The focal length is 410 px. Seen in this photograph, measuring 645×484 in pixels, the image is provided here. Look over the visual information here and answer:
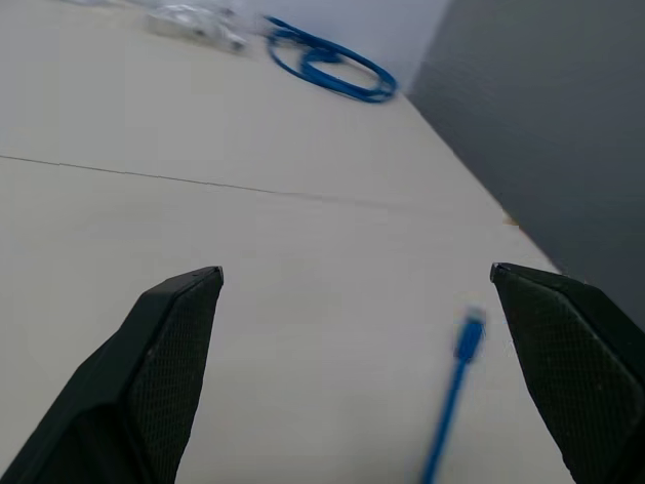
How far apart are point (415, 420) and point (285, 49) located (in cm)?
58.2

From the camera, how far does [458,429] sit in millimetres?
181

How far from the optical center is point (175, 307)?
0.07 metres

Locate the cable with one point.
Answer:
(450, 407)

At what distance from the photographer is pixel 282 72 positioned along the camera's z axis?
0.53m

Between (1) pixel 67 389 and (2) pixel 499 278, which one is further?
(2) pixel 499 278

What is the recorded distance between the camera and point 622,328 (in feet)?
0.22

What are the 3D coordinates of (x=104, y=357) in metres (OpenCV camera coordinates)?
(-0.034, 0.018, 0.062)

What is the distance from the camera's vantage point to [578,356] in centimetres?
6.9

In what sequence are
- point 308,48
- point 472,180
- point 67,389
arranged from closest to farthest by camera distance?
point 67,389
point 472,180
point 308,48

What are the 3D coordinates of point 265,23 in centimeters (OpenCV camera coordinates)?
(-8.9, -34.2, 62.5)

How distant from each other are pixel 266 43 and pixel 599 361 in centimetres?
63.5

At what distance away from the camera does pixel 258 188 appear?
29.5 centimetres

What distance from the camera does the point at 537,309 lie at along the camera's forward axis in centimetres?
8.2

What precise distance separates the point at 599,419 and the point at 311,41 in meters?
0.67

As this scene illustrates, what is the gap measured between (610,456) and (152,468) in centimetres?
7.1

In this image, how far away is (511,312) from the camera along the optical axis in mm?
94

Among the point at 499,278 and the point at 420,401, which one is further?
the point at 420,401
